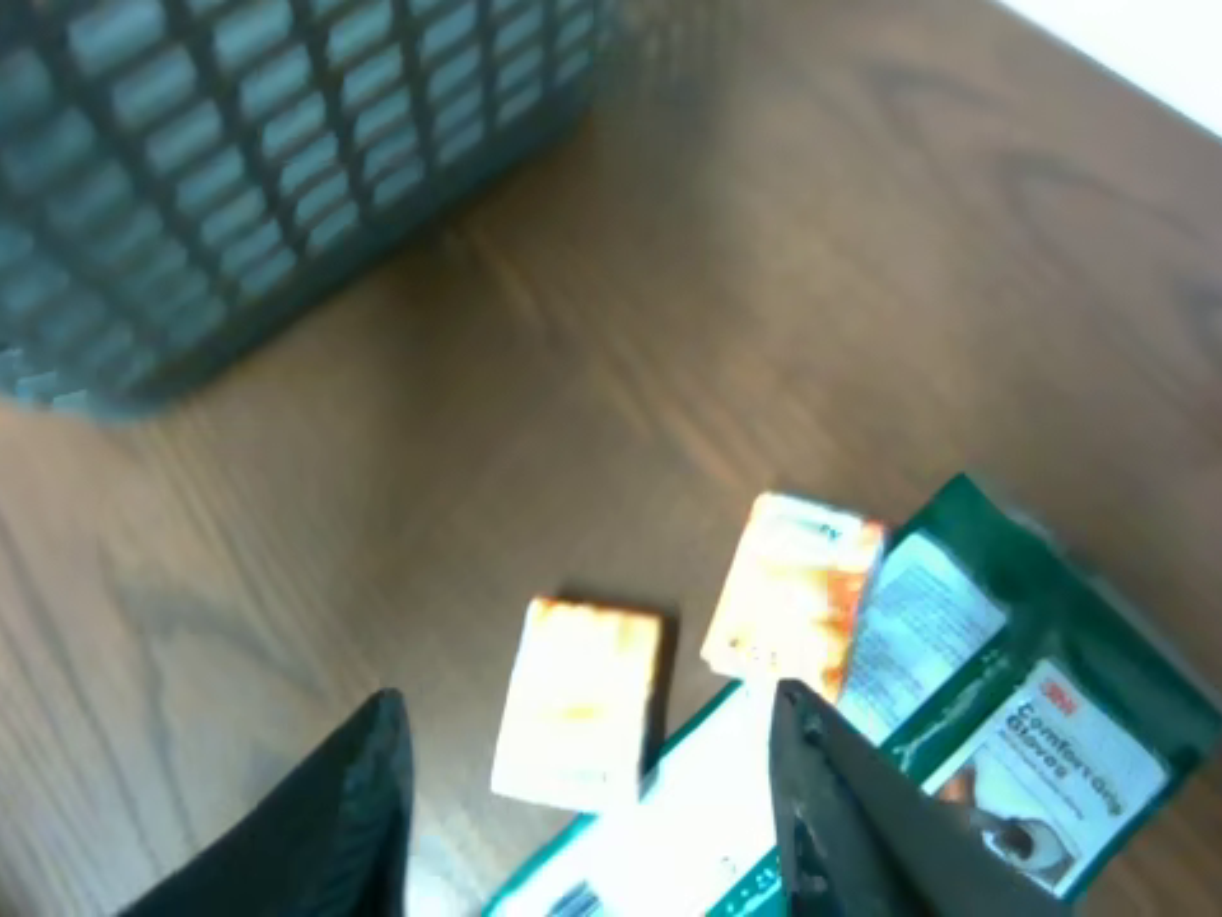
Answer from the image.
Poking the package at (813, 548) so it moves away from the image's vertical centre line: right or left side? left
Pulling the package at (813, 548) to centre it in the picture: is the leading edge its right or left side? left
